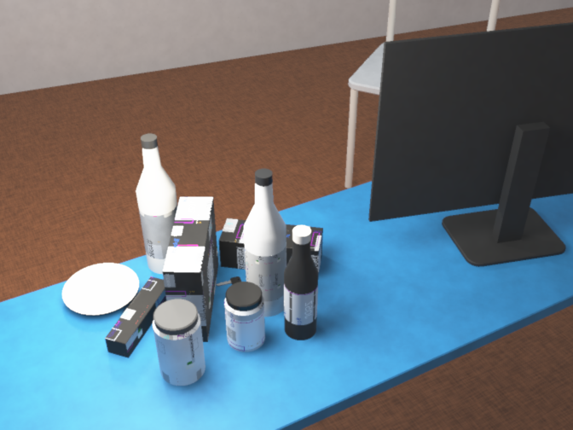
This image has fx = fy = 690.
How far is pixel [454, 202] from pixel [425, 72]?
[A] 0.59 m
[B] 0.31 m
B
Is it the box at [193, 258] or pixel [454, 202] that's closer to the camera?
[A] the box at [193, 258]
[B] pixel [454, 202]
A
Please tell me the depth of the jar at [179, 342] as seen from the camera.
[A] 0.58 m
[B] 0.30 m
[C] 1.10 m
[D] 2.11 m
C
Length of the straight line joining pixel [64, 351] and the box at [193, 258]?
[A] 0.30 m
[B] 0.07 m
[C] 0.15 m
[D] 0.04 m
A
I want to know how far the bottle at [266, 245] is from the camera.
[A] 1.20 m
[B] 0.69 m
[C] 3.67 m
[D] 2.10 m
A
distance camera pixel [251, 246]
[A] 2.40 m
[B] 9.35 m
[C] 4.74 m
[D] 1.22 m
D
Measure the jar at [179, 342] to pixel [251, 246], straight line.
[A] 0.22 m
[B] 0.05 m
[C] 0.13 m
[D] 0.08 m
A
